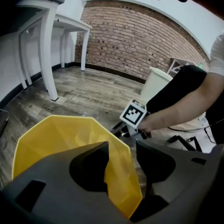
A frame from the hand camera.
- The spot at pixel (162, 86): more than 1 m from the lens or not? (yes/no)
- no
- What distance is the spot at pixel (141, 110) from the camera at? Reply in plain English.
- The spot at pixel (141, 110) sits about 0.189 m away.
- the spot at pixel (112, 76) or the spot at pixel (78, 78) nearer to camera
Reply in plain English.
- It's the spot at pixel (78, 78).
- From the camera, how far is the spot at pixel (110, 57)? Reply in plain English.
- Estimated at 1.018 m.
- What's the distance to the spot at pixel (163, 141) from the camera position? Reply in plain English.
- Depth: 0.421 m.
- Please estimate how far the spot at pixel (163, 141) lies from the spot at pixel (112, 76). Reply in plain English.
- Approximately 1.209 m.
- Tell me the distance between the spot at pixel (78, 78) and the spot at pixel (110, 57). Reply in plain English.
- About 0.705 m apart.
